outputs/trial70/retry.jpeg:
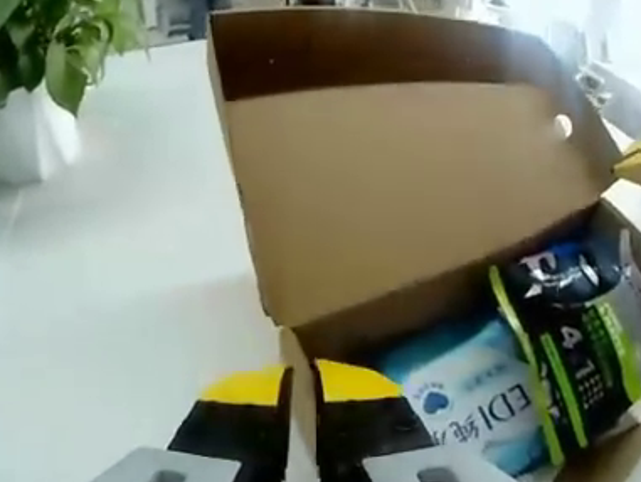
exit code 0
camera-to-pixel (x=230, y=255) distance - 11.5 inches.
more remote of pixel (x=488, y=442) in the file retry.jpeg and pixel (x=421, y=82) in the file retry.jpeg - Pixel (x=421, y=82) in the file retry.jpeg.
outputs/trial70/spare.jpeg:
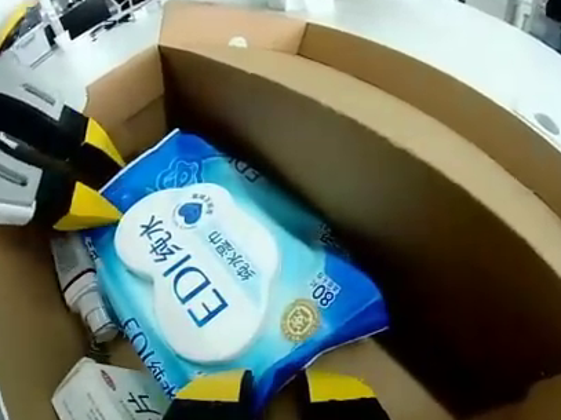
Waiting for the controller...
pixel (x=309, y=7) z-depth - 17.6 inches.
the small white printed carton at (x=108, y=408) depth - 2.6 inches.
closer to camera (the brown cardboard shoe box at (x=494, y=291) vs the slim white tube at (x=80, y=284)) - The brown cardboard shoe box.
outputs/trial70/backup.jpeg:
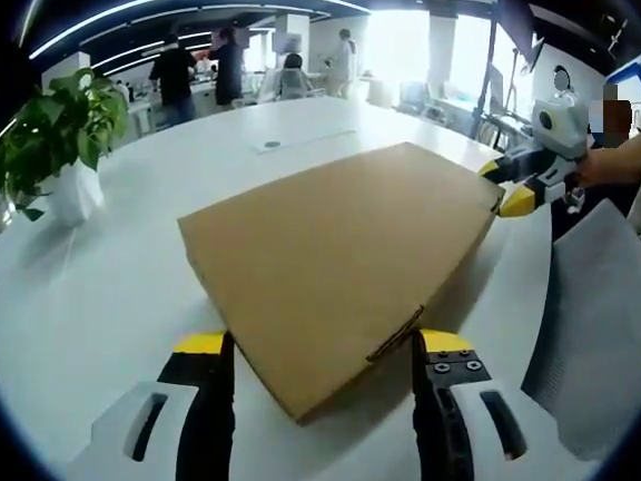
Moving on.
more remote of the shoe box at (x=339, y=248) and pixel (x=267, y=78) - Pixel (x=267, y=78).
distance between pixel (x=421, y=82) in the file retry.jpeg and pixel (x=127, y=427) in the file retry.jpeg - 12.0 inches.
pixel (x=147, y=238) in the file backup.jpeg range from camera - 10.5 inches.
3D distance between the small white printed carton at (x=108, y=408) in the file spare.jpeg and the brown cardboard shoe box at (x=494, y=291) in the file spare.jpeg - 5.3 inches.
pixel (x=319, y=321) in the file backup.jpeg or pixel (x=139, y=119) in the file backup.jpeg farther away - Pixel (x=139, y=119) in the file backup.jpeg.
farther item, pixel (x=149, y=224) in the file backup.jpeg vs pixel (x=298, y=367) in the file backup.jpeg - Pixel (x=149, y=224) in the file backup.jpeg.
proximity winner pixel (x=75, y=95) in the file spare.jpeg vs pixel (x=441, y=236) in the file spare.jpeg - Pixel (x=441, y=236) in the file spare.jpeg.
